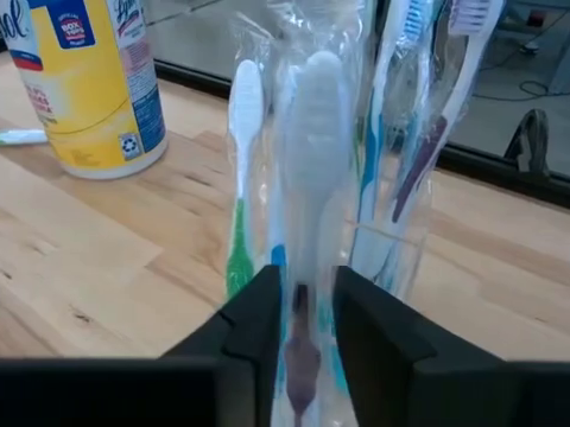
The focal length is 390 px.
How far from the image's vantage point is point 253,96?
14.6 centimetres

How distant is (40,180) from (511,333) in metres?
0.397

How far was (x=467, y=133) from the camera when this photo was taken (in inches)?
85.78

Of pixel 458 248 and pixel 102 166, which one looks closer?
pixel 458 248

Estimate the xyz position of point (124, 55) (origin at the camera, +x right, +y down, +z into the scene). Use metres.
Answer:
(-0.126, -0.124, 0.296)

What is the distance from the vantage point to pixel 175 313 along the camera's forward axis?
9.84 inches

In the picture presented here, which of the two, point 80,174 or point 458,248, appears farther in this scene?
point 80,174

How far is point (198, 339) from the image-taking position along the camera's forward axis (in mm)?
65

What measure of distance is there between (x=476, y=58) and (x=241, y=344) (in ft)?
0.525

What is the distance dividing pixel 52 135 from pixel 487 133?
2.311m

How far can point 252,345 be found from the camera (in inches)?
2.48

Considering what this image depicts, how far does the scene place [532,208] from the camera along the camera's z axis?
0.338m

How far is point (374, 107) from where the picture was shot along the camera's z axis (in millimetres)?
206

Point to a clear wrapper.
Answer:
(314, 142)

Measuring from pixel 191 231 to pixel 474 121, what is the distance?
236.6 centimetres

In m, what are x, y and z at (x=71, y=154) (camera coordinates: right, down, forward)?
(-0.187, -0.051, 0.330)

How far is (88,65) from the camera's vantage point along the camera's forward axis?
0.282 m

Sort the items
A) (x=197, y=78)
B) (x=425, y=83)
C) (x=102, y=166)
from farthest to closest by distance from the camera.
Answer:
(x=197, y=78) > (x=102, y=166) > (x=425, y=83)
